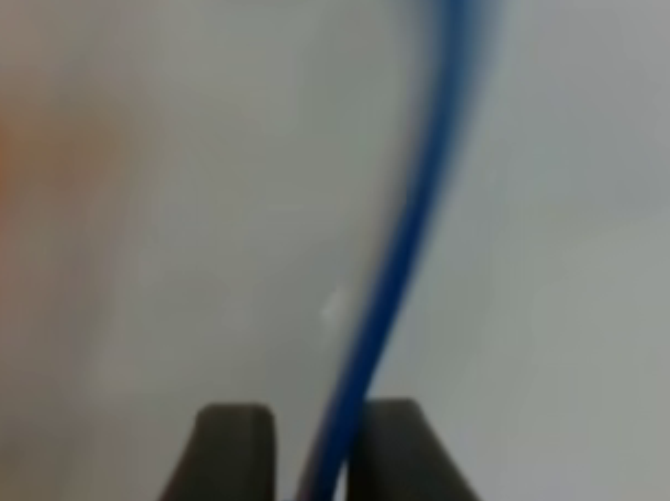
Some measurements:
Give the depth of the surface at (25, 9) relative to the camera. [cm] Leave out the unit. 21.9
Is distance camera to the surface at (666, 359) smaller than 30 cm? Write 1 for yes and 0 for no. 1
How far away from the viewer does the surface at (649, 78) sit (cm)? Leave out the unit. 20.2
